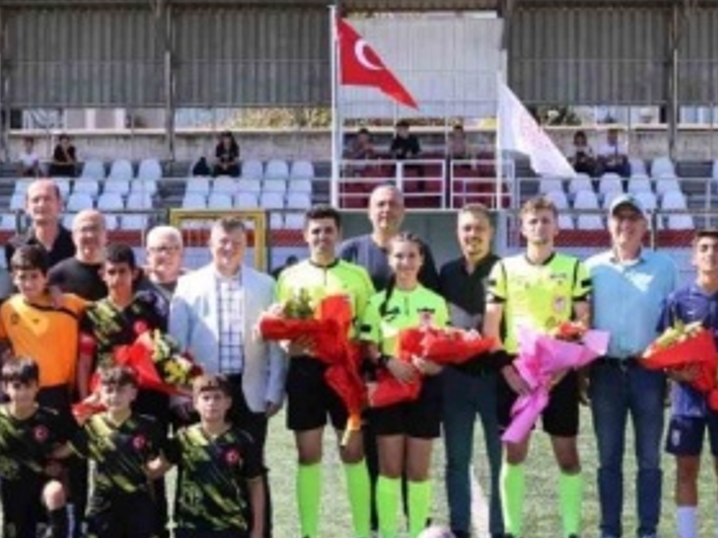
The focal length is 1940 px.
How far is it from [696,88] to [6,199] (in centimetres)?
1114

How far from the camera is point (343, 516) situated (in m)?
10.6

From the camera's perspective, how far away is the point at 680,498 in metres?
8.95

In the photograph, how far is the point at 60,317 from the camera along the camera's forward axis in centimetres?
881

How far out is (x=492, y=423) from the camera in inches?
364

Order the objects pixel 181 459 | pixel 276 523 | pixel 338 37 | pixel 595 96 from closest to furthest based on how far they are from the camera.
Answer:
pixel 181 459 < pixel 276 523 < pixel 338 37 < pixel 595 96

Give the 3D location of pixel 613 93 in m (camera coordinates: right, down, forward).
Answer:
(4.07, -2.79, 31.14)

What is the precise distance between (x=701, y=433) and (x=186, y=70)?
22.9 meters

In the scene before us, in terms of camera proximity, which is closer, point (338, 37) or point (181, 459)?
point (181, 459)

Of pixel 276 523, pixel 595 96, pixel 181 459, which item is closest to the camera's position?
pixel 181 459

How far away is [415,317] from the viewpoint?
8817mm

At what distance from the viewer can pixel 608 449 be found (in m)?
9.01

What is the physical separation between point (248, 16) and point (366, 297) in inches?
887

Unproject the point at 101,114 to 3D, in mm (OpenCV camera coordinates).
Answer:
(-5132, -3076, 38921)

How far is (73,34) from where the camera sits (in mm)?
31266

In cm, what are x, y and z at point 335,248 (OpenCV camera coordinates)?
(-11, -9, 894)

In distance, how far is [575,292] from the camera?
8.94 m

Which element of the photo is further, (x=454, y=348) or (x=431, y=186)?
(x=431, y=186)

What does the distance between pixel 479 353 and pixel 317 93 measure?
73.8ft

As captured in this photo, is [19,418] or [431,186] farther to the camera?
[431,186]

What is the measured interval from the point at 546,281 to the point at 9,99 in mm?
23481

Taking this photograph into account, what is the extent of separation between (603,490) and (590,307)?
2.81 feet

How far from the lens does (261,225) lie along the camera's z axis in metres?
22.6
